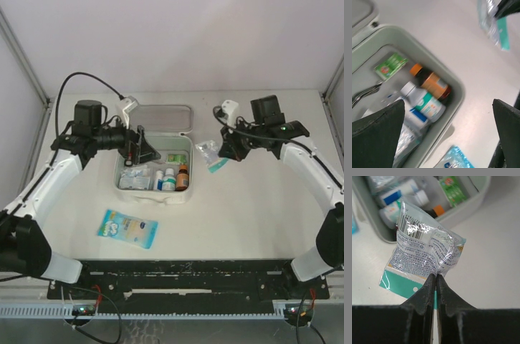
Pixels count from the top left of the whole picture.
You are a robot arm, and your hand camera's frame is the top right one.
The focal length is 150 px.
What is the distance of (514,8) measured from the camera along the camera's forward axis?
23.7 cm

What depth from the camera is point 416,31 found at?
41.0cm

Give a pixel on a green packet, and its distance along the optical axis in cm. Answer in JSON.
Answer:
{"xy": [390, 65], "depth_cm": 33.8}

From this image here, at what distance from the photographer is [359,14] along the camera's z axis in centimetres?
28.3

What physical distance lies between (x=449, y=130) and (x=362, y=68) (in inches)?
9.66

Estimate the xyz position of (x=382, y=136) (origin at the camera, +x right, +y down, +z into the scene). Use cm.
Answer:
(-3.5, 3.5, 10.4)

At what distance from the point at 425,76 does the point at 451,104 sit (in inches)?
3.35

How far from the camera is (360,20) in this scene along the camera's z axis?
278 mm

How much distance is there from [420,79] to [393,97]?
0.228 feet

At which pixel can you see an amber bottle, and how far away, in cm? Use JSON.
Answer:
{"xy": [433, 84], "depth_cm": 33.5}

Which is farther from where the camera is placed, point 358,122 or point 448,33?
point 448,33

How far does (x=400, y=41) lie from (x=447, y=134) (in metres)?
0.244

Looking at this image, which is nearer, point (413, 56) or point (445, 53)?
point (413, 56)

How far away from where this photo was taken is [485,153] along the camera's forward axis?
15.31 inches

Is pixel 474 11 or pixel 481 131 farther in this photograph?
pixel 474 11

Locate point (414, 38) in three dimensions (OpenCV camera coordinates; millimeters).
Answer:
(-43, -94, 314)

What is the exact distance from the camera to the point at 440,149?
0.356 metres

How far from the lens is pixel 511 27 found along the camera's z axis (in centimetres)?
53.7

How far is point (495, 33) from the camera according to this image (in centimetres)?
24.0
